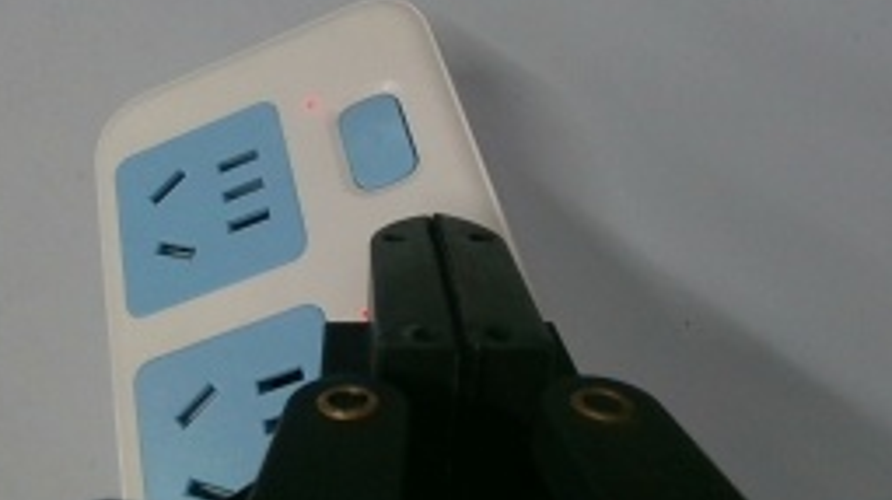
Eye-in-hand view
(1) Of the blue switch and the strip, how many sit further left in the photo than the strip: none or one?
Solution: None.
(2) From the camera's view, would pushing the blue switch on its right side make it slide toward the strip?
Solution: Yes.
